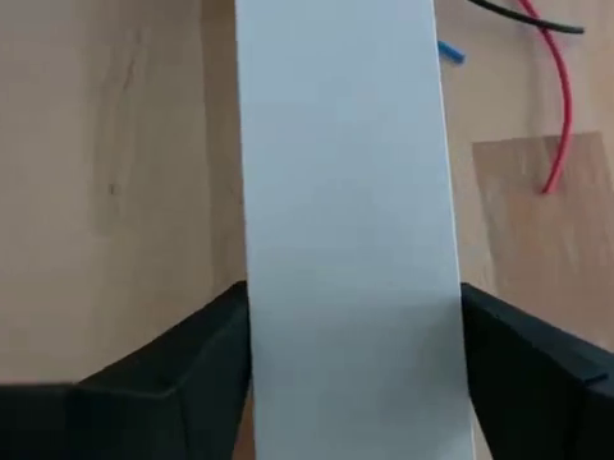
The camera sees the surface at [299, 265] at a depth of 9.2 cm.
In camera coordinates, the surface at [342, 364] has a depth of 9.2 cm.
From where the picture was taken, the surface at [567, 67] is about 13.6 cm away.
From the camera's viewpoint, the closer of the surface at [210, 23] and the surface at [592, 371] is the surface at [592, 371].
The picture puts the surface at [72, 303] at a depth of 12.9 cm.
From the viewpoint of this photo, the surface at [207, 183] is 13.4 cm away.
